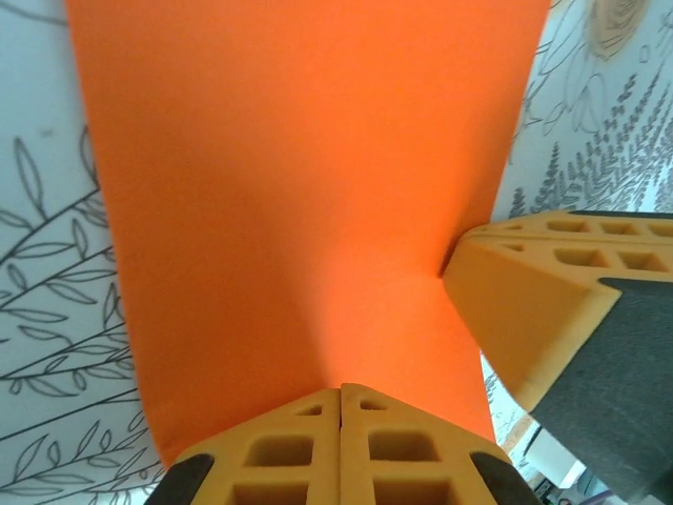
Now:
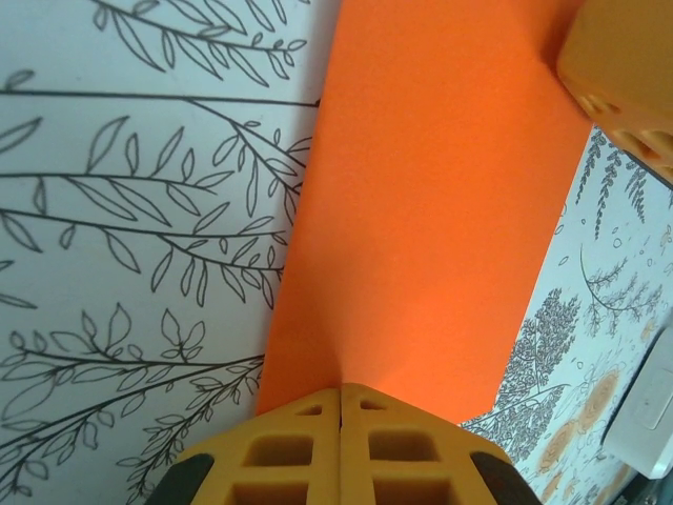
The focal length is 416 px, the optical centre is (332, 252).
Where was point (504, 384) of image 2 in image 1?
hidden
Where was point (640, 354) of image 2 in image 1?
hidden
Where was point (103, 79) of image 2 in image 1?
[22, 421]
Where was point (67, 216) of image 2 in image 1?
out of view
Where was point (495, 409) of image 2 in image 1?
hidden
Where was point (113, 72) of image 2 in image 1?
[30, 413]
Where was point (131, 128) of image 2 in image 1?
[51, 439]
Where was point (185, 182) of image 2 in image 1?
[104, 451]
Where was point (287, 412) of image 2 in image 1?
on the gripper
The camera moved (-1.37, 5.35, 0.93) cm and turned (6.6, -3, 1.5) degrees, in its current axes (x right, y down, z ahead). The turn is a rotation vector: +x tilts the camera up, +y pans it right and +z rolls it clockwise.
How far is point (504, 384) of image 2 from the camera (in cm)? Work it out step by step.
In image 1: hidden, so can't triangulate
Depth ≈ 14.5 cm
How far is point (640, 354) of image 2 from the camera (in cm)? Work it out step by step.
In image 1: hidden, so can't triangulate
Depth ≈ 24.7 cm
